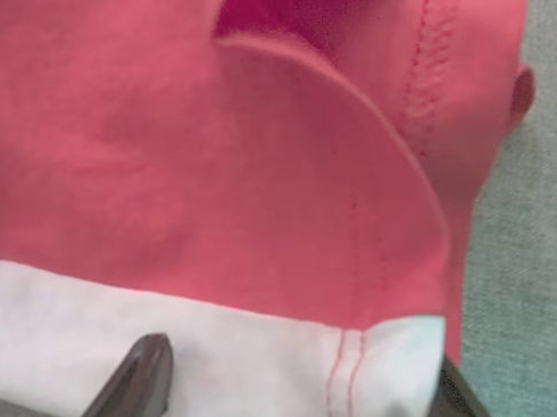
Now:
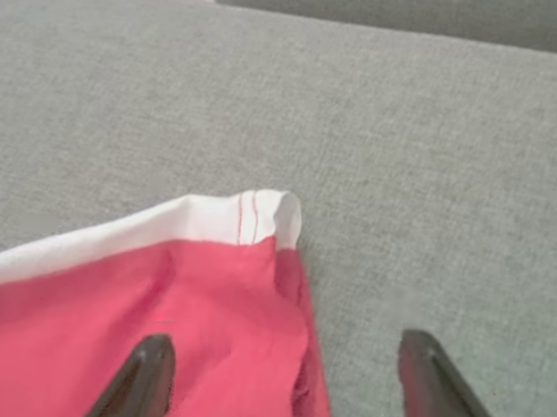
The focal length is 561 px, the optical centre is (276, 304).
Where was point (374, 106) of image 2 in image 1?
out of view
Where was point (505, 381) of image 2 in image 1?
out of view
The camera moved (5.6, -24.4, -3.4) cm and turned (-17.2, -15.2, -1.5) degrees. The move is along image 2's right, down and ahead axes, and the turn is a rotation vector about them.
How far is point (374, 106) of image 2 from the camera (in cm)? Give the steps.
In image 1: out of view, so can't triangulate
Depth: about 21.5 cm
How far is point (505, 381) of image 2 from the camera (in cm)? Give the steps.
In image 1: out of view, so can't triangulate
Depth: about 16.7 cm
